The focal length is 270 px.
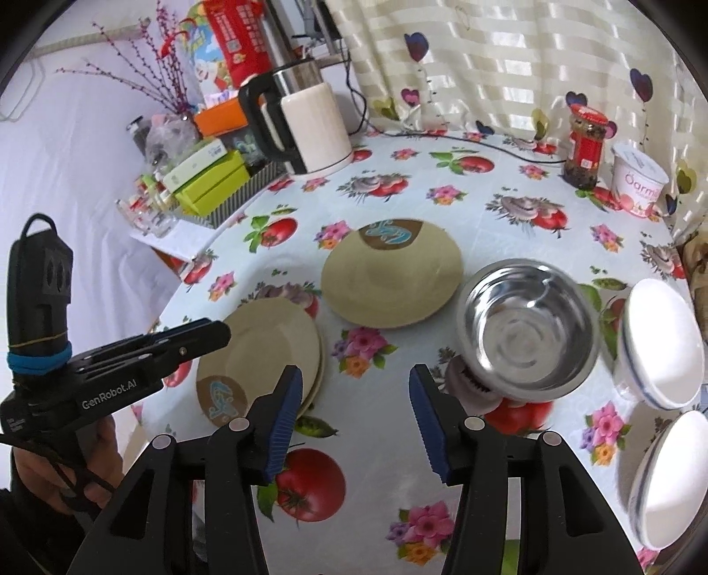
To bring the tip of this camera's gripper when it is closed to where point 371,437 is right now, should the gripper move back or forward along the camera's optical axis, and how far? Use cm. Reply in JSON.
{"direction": "forward", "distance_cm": 7.2}

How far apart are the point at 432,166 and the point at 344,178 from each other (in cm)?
15.8

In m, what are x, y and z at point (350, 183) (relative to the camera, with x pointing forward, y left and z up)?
(0.439, 0.005, 0.203)

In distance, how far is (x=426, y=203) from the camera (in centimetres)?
35.1

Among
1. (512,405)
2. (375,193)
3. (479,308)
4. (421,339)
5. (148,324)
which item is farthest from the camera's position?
(148,324)

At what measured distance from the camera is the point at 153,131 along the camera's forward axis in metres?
0.56

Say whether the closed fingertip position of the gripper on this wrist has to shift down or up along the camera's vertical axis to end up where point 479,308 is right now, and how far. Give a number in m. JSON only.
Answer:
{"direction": "up", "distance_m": 0.030}

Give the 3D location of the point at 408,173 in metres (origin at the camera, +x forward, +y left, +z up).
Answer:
(0.413, -0.092, 0.212)

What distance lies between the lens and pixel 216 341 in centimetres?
16.3

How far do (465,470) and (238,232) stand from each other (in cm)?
48.5

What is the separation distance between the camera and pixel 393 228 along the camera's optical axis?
31.5 cm

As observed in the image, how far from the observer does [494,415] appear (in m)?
0.18

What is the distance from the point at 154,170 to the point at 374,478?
3.505ft

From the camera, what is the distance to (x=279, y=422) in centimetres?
8.0

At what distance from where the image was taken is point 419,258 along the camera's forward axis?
285 mm

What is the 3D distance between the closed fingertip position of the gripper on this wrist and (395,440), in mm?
104

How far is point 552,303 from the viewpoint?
19.3 cm

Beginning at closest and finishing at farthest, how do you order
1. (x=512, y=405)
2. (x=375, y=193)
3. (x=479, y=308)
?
(x=512, y=405) < (x=479, y=308) < (x=375, y=193)

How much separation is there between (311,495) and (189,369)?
0.22 metres

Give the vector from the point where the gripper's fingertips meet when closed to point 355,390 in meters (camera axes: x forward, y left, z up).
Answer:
(0.100, -0.001, -0.042)

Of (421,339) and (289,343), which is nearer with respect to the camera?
(421,339)

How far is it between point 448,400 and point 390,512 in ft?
0.46

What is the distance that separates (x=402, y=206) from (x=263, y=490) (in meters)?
0.38

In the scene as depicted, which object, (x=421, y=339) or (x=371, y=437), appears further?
(x=421, y=339)

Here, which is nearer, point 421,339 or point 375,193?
point 421,339

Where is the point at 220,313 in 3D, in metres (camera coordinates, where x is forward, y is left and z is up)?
(0.338, 0.180, -0.017)

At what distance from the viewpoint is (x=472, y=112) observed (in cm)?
41.3
